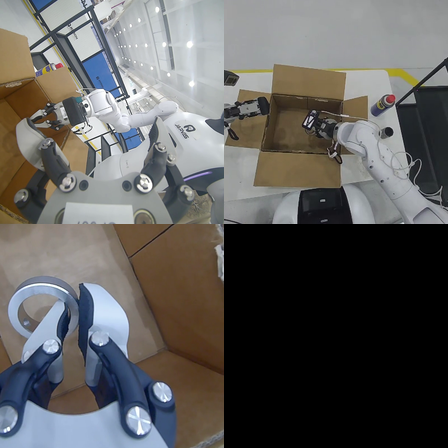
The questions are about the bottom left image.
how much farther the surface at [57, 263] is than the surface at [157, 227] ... 7.1 centimetres
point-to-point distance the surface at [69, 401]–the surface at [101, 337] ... 18.4 centimetres
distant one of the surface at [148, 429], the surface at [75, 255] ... the surface at [75, 255]
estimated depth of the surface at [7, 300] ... 22.1 centimetres
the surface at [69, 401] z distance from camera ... 24.0 centimetres
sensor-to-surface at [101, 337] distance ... 8.6 centimetres
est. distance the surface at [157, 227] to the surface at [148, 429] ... 16.2 centimetres
